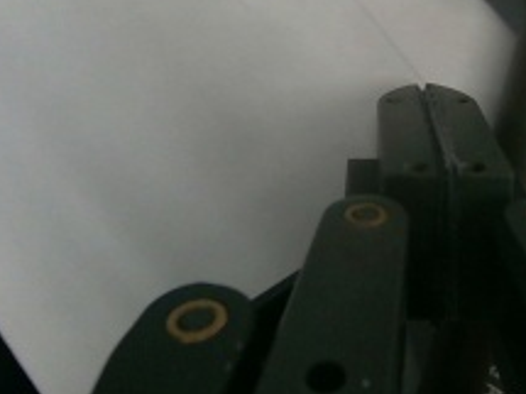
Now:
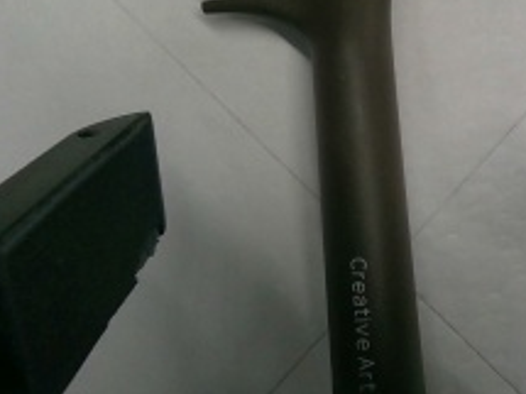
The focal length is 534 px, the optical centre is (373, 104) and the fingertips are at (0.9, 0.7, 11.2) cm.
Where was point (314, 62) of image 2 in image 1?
[520, 38]
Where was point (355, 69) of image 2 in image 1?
out of view
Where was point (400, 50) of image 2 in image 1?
out of view
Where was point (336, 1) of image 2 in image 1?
out of view
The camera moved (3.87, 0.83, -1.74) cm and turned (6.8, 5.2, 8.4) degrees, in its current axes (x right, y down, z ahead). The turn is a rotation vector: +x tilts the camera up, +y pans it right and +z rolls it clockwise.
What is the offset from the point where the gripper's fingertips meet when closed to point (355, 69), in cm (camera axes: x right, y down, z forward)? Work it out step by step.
Match in image 1: out of view, so can't triangulate
Depth ~ 12.1 cm
Right of the camera = (x - centre x) * depth / focal length = (355 - 373) * 12.1 / 534 = -0.4 cm
Down from the camera = (y - centre y) * depth / focal length = (69 - 104) * 12.1 / 534 = -0.8 cm
From the fingertips = (right, down, depth) - fingertips = (-0.4, -0.8, 12.1) - (0.9, 0.7, 11.2) = (-1.3, -1.5, 0.9) cm
Between the fingers? maybe
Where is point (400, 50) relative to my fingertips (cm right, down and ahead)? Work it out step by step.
Match in image 1: out of view, so can't triangulate
Depth ~ 13.3 cm
Right of the camera = (x - centre x) * depth / focal length = (400 - 373) * 13.3 / 534 = 0.7 cm
Down from the camera = (y - centre y) * depth / focal length = (50 - 104) * 13.3 / 534 = -1.3 cm
From the fingertips = (right, down, depth) - fingertips = (0.7, -1.3, 13.3) - (0.9, 0.7, 11.2) = (-0.2, -2.0, 2.1) cm
Between the fingers? no
